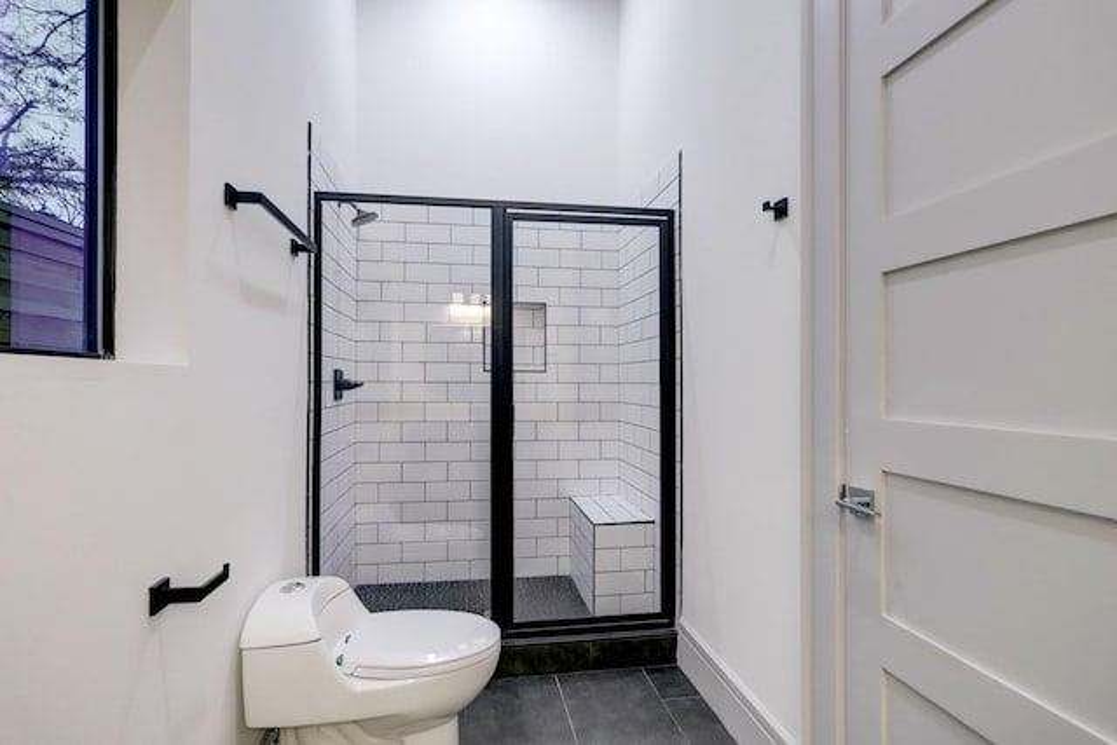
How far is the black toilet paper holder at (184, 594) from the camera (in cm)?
107.2
